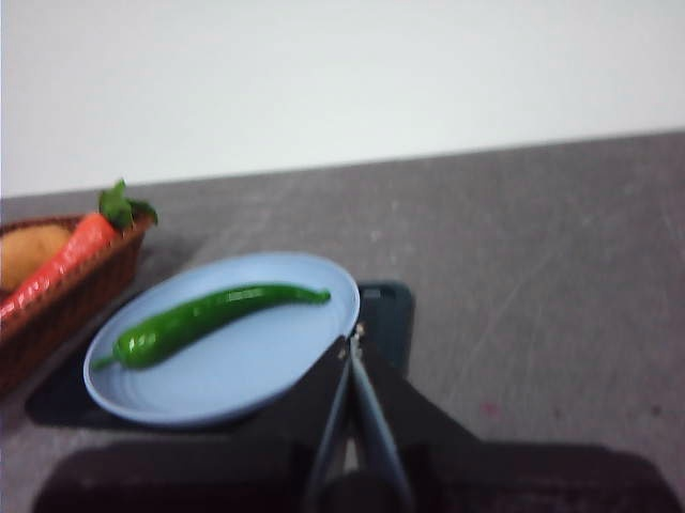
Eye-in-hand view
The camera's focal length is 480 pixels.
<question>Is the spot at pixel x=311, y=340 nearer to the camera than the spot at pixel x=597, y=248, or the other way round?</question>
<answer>The spot at pixel x=311, y=340</answer>
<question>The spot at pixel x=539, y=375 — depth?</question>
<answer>303 mm</answer>
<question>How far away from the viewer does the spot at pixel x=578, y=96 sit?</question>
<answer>687 mm</answer>
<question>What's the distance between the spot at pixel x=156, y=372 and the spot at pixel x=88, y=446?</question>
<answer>62 mm</answer>
